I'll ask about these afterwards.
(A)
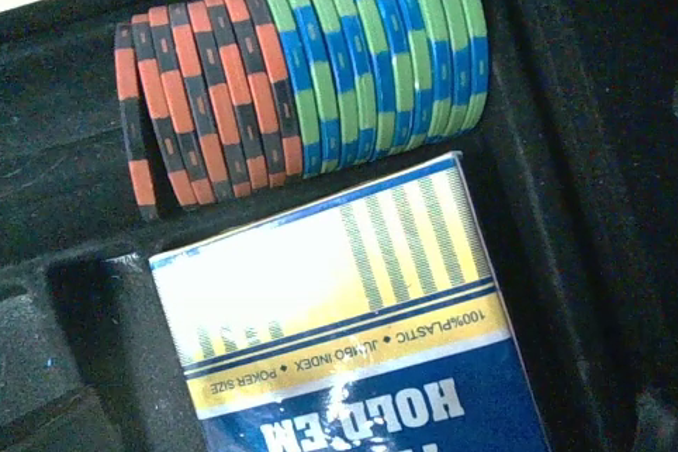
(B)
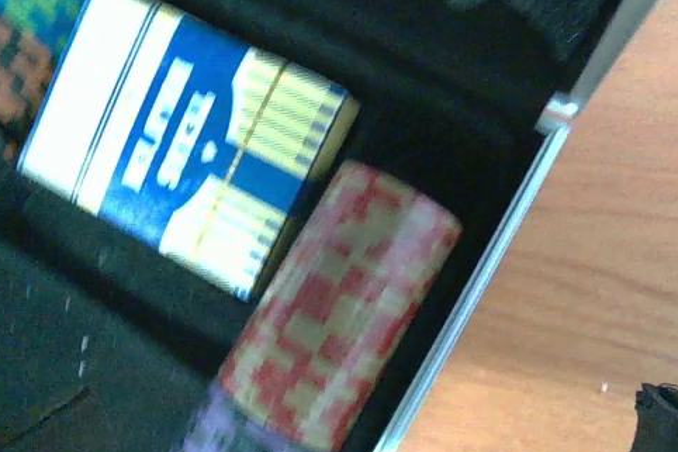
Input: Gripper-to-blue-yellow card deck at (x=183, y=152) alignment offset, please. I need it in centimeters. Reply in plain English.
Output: I'd say 5.6 centimeters left and 2.0 centimeters up.
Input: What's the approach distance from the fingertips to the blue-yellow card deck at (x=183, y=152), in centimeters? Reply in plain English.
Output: Close to 8.4 centimeters.
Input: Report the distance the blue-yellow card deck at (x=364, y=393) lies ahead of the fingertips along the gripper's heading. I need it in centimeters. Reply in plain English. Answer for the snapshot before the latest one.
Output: Around 0.6 centimeters forward.
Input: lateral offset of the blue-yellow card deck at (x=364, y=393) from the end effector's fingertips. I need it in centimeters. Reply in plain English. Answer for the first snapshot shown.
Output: Best guess: 0.1 centimeters left.
